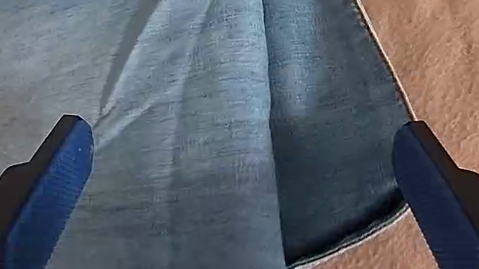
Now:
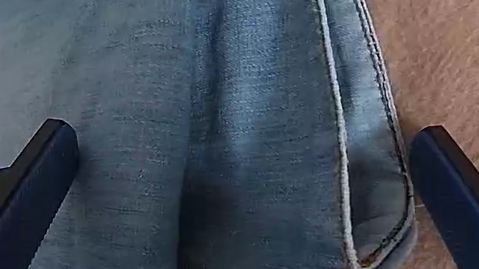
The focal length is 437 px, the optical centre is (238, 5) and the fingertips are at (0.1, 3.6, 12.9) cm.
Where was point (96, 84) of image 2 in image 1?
[168, 59]
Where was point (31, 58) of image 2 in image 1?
[59, 46]
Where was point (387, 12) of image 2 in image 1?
[382, 21]
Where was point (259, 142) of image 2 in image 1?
[315, 106]
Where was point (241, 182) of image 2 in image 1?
[303, 136]
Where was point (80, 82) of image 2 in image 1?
[144, 60]
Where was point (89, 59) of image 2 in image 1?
[158, 43]
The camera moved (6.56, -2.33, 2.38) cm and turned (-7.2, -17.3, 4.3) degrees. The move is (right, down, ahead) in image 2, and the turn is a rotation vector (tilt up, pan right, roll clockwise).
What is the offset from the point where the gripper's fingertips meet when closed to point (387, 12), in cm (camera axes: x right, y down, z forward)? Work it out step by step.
Match in image 1: (382, 21)
Lens distortion: small
Without the rotation = (382, 21) rotated by (7.2, 17.3, -4.3) degrees = (550, -55)
Shift in x = 550 − 387 = 163 px
Pixels from centre = 550 − 238 = 312 px
Depth = (focal length × move right − pixels from centre × move ahead) ÷ shift = (437 × 6.56 − 312 × 2.38) ÷ 163 = (2866.72 − 742.56) ÷ 163 = 2124.16 ÷ 163 = 13.0 cm
Right of the camera ≈ 4.7 cm
Down from the camera ≈ 0.2 cm
From the fingertips = (right, down, depth) − fingertips = (4.7, 0.2, 13.0) − (0.1, 3.6, 12.9) = (4.6, -3.4, 0.1) cm
Would the fingertips close on that exact spot? no
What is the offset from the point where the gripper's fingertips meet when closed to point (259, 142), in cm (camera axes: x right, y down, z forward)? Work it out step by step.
Match in image 1: (315, 106)
Lens distortion: small
Without the rotation = (315, 106) rotated by (7.2, 17.3, -4.3) degrees = (466, 45)
Shift in x = 466 − 259 = 207 px
Pixels from centre = 466 − 238 = 228 px
Depth = (focal length × move right − pixels from centre × move ahead) ÷ shift = (437 × 6.56 − 228 × 2.38) ÷ 207 = (2866.72 − 542.64) ÷ 207 = 2324.08 ÷ 207 = 11.2 cm
Right of the camera ≈ 0.6 cm
Down from the camera ≈ 3.7 cm
From the fingertips = (right, down, depth) − fingertips = (0.6, 3.7, 11.2) − (0.1, 3.6, 12.9) = (0.5, 0.1, -1.7) cm
Would the fingertips close on that exact spot? yes
